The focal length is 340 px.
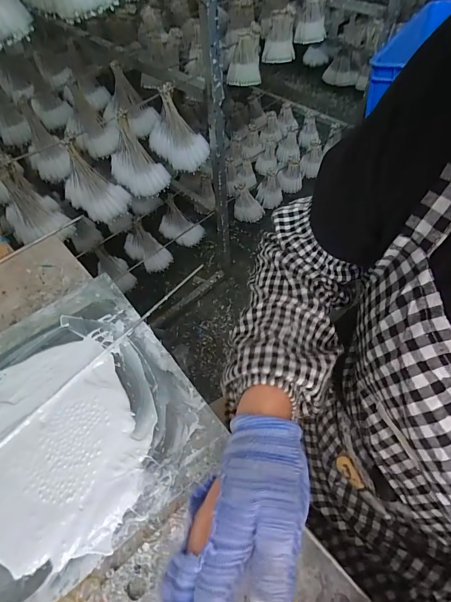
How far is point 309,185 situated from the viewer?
140.9 cm

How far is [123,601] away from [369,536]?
0.275 meters

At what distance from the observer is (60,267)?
58.6cm

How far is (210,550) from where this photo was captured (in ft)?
0.647

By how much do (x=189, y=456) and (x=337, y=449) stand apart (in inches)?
7.44

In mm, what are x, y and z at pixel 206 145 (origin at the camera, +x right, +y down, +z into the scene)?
(-52, -433, 950)

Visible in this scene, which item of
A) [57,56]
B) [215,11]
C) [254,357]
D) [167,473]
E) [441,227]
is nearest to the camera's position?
[441,227]

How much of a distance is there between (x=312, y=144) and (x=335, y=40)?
104.7cm

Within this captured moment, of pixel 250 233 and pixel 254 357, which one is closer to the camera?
pixel 254 357

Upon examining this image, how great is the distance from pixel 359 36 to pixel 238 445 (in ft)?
7.305

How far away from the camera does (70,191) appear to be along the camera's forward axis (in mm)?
874

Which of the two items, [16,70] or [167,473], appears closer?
[167,473]

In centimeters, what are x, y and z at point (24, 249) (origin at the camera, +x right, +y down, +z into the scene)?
(-35.7, -9.1, 60.5)

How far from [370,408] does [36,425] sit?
395 millimetres

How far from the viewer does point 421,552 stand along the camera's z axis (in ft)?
1.212

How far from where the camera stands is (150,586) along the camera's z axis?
1.109ft

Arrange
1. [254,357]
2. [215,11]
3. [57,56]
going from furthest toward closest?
[57,56]
[215,11]
[254,357]

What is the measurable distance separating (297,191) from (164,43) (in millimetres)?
675

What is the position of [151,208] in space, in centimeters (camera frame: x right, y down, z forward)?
(-28.8, -35.8, 131.9)

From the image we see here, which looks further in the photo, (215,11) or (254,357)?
(215,11)

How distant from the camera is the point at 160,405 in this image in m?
0.441

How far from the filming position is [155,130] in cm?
98.6

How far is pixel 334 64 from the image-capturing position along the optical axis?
6.296ft
